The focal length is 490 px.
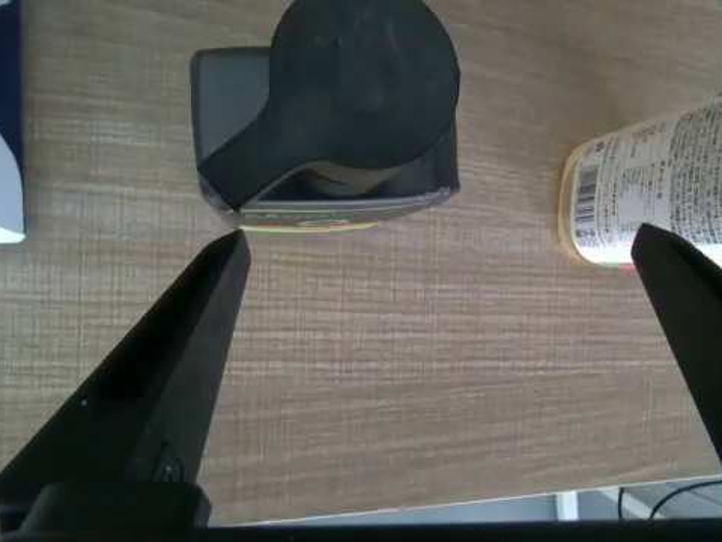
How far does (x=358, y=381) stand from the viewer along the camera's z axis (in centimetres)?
21.6

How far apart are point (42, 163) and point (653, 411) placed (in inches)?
11.79

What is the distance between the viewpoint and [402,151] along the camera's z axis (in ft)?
0.251

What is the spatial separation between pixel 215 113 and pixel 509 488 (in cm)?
21.2

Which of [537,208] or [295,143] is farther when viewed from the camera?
[537,208]

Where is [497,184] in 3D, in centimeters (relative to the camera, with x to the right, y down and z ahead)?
(6.4, -4.1, 22.7)

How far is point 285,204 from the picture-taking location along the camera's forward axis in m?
0.106

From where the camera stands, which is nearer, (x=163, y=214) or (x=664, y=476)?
(x=163, y=214)

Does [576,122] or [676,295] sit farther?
[576,122]

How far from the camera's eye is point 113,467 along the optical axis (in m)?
0.065

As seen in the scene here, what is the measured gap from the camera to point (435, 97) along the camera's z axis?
7.6 cm

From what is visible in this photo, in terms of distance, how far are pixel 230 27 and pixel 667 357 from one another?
0.262m

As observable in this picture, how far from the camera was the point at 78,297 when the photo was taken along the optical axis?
19.6cm

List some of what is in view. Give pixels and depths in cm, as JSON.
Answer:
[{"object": "dark bottle", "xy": [328, 128], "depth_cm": 7.5}, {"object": "pale printed bottle", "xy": [718, 166], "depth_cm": 14.2}]

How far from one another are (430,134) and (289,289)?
14.2 cm

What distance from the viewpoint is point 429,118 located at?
0.076 metres

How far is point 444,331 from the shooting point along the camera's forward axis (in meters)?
0.223

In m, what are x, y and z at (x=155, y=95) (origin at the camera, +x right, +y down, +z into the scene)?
(-0.081, -0.070, 0.200)
